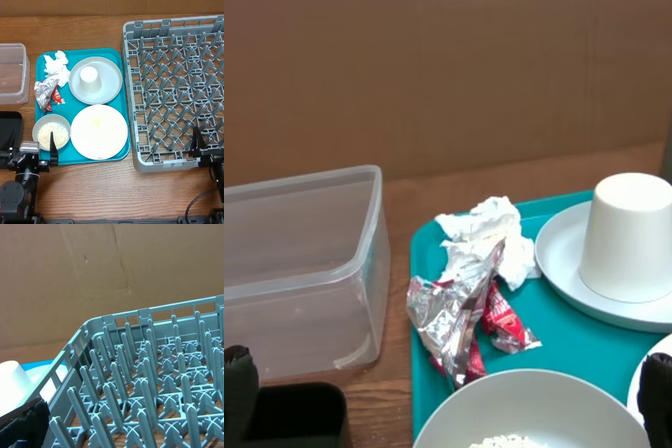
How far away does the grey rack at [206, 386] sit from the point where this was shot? Relative to the camera, the grey rack at [206, 386] sits at a depth of 13.3 inches.
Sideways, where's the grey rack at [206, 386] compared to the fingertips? Centering the tool tip on the grey rack at [206, 386] calls for a sideways translation of 4.2 inches right.
